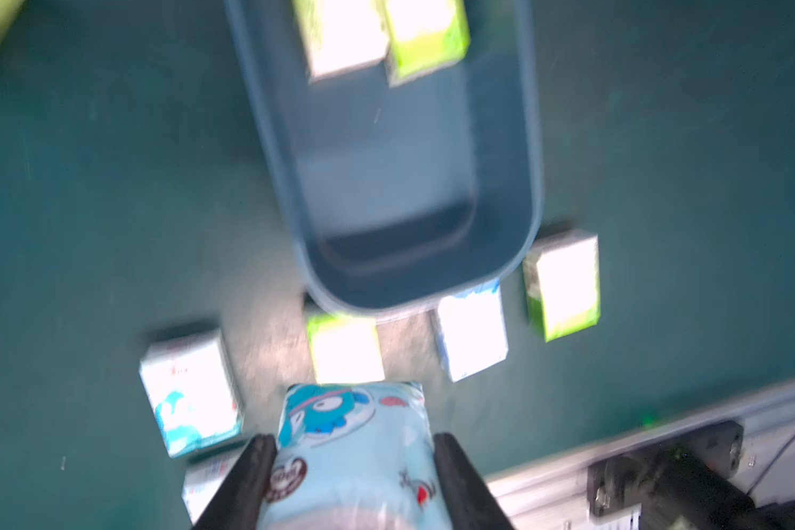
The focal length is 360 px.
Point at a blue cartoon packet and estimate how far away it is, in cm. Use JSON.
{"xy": [354, 475], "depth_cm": 7.1}
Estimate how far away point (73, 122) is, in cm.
23.4
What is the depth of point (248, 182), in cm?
26.2
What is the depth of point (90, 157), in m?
0.240
